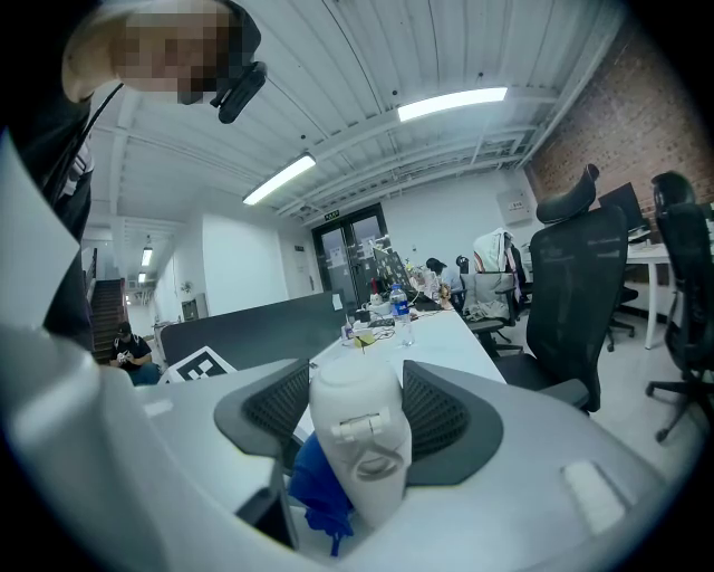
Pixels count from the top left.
Report the depth value at point (x=491, y=329). 672 millimetres.
Report the depth value at point (x=289, y=311). 556 millimetres.
Report the depth value at point (x=396, y=261). 1030 millimetres.
Report the depth value at point (x=338, y=250). 4044 millimetres.
